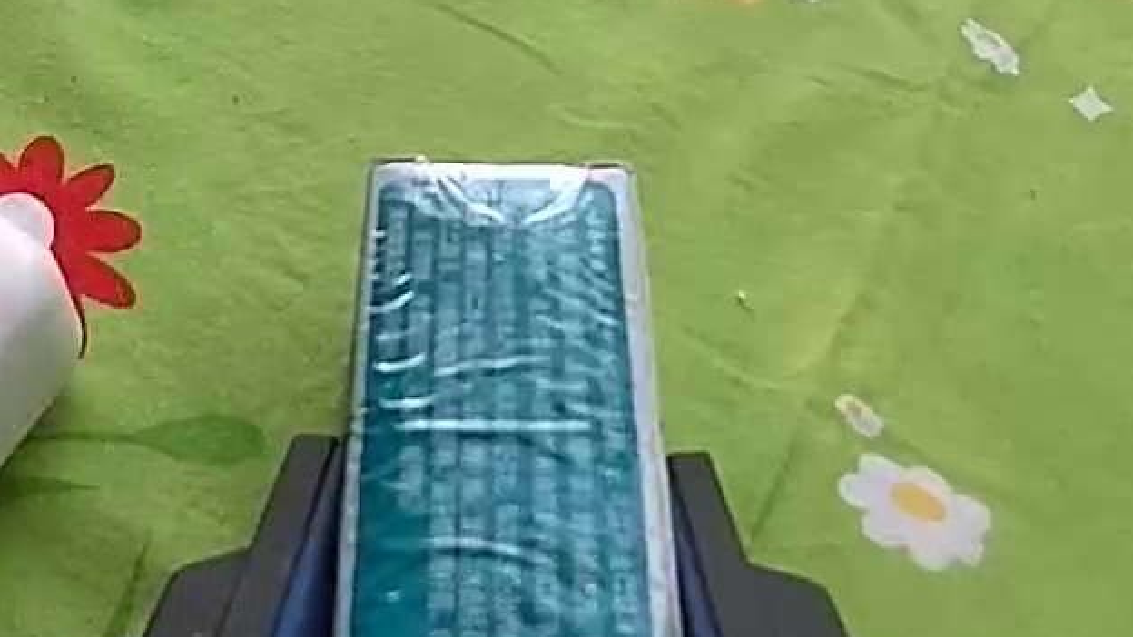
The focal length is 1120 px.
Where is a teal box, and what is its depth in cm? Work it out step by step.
Position in the image: (503, 460)
Edge pixels: (347, 479), (668, 488)
Size in pixels = √((668 - 347)² + (488 - 479)²) = 321 px
Actual size ≈ 3.0 cm
Distance from the camera = focal length × actual size / size in pixels = 1120 × 3.0 / 321 = 10.5 cm
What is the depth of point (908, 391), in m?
0.142
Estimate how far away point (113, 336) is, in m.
0.141
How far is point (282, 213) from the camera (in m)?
0.156
